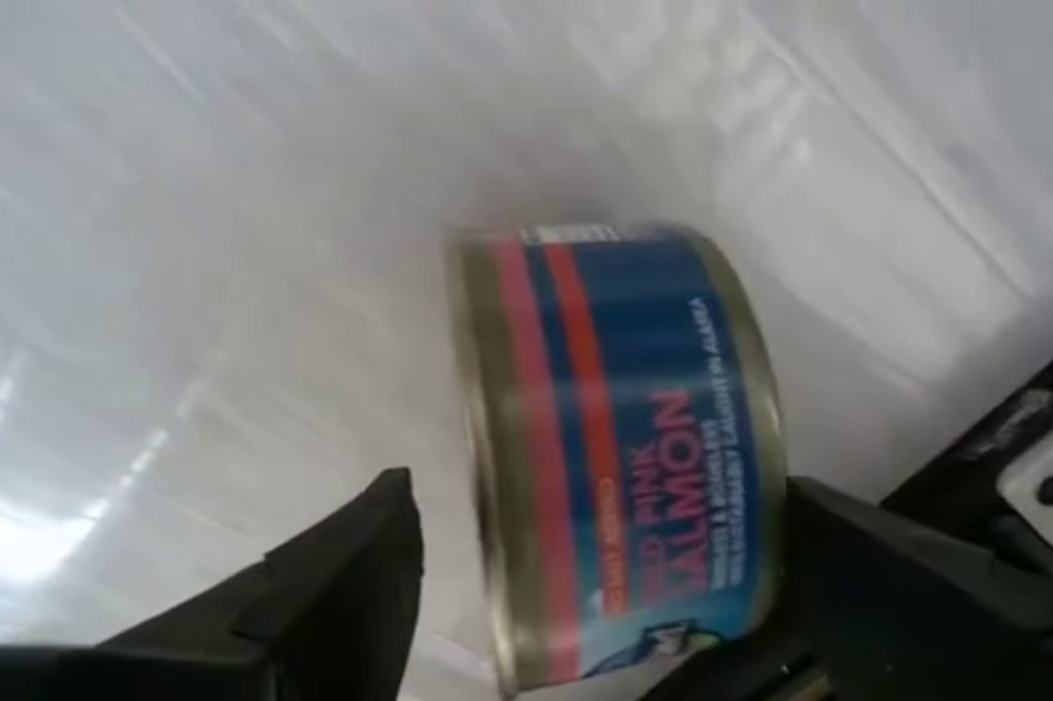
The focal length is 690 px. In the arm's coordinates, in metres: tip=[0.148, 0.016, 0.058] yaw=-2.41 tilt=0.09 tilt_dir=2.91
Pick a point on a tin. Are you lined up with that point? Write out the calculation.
Tin: at (623, 420)
Spot straight below the gripper: (601, 501)
Gap right in the picture: about 0.000 m
Gap up in the picture: about 0.020 m
Picture right, in the arm's axes = (cos(yaw), sin(yaw)) = (cos(-2.41), sin(-2.41)) = (-0.744, -0.668)
Picture up, in the arm's axes = (-sin(yaw), cos(yaw)) = (0.668, -0.744)
Move = gap right * picture right + gap up * picture up = 0.000 * (-0.744, -0.668) + 0.020 * (0.668, -0.744) = (0.013, -0.015) m
Target = tip + move = (0.148, 0.016) + (0.013, -0.015) = (0.161, 0.001) m
Distance to move = sqrt(0.013^2 + (-0.015)^2) = 0.01985 m
Lined up (within 0.02 m)? 0.01985 < 0.02, so yes
